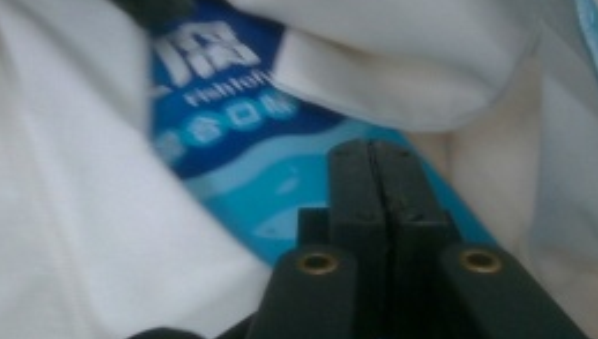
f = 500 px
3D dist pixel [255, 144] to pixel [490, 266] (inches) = 4.8
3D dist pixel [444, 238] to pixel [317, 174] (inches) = 3.9
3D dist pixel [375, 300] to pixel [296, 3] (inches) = 6.4
